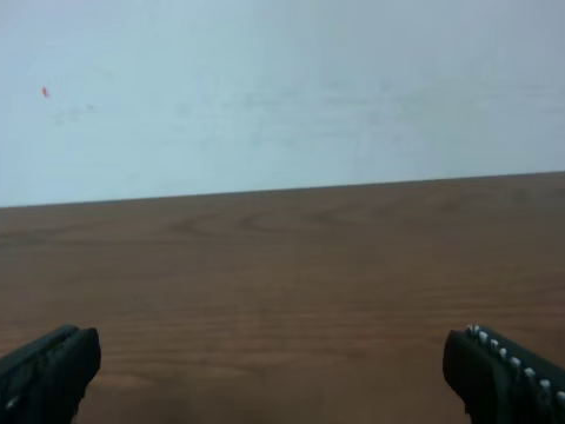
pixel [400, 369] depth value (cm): 32
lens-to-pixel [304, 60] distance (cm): 55
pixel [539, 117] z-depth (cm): 66
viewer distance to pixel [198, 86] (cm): 54
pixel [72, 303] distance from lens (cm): 38
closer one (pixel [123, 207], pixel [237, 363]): pixel [237, 363]
